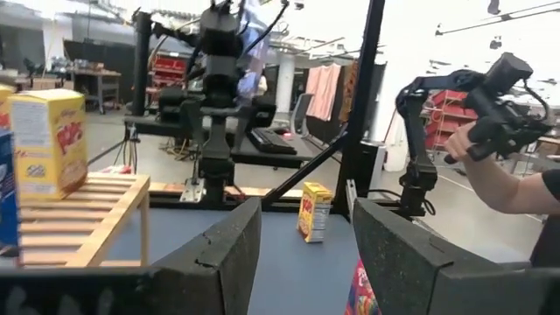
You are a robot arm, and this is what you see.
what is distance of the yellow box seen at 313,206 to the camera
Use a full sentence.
From the lens, the yellow box seen at 313,206 is about 62.1 centimetres away.
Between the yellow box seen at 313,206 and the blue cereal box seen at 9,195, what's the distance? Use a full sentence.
The distance of the yellow box seen at 313,206 from the blue cereal box seen at 9,195 is about 51.8 centimetres.
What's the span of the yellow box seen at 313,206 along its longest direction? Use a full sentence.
At its longest, the yellow box seen at 313,206 measures roughly 13.1 centimetres.
